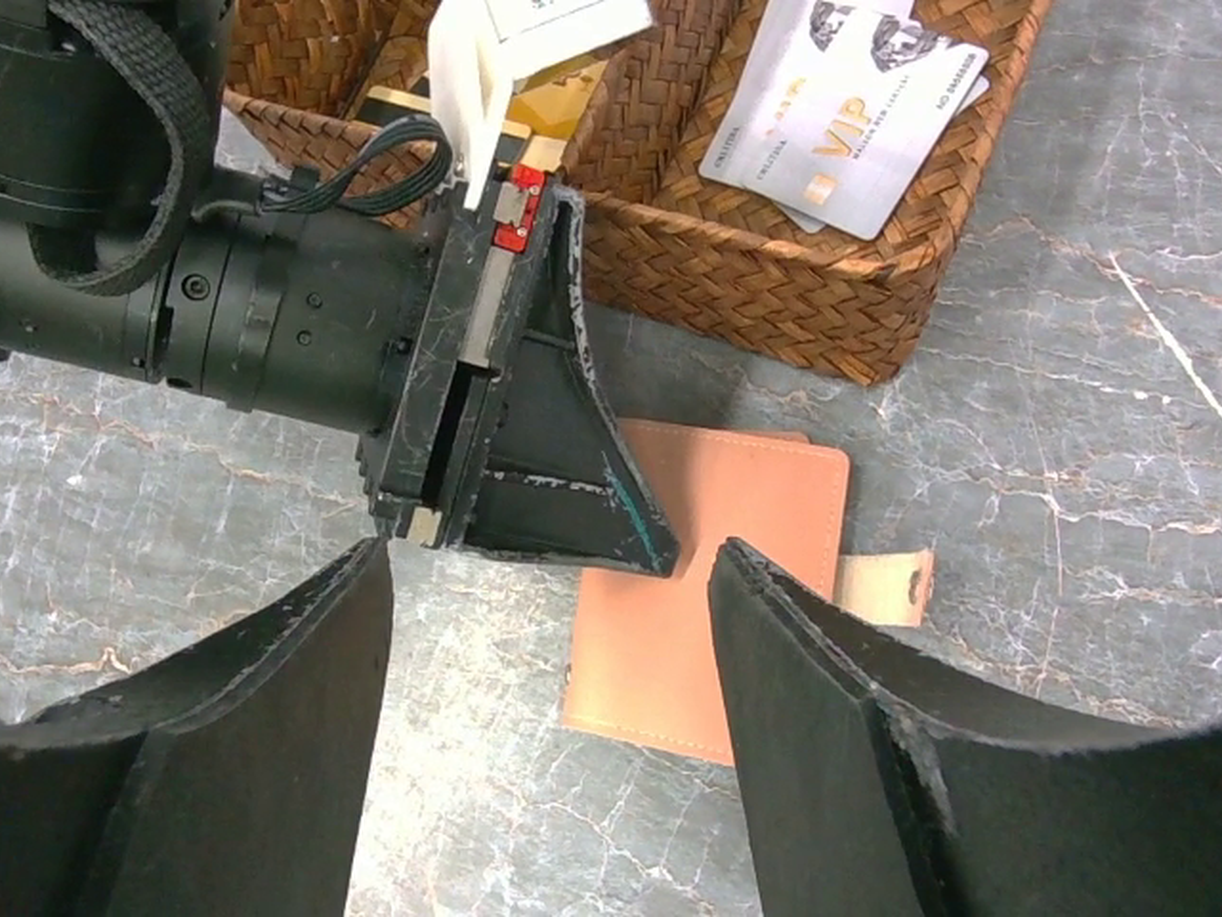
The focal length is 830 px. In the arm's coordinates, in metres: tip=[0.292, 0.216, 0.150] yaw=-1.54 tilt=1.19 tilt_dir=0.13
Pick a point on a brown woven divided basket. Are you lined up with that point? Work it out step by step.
Brown woven divided basket: pixel (707, 262)
Where the gripper would land, going straight down: (649, 621)
Error right in the image: about 0.027 m
Error up in the image: about 0.099 m
Image right, in the arm's axes = (cos(yaw), sin(yaw)) = (cos(-1.54), sin(-1.54)) = (0.031, -1.000)
Image up, in the arm's axes = (-sin(yaw), cos(yaw)) = (1.000, 0.031)
Move = error right * image right + error up * image up = 0.027 * (0.031, -1.000) + 0.099 * (1.000, 0.031) = (0.100, -0.024) m
New position = tip + move = (0.292, 0.216) + (0.100, -0.024) = (0.392, 0.192) m
Distance to move = sqrt(0.100^2 + (-0.024)^2) = 0.103 m
Lined up (within 0.02 m)? 0.103 >= 0.02, so no
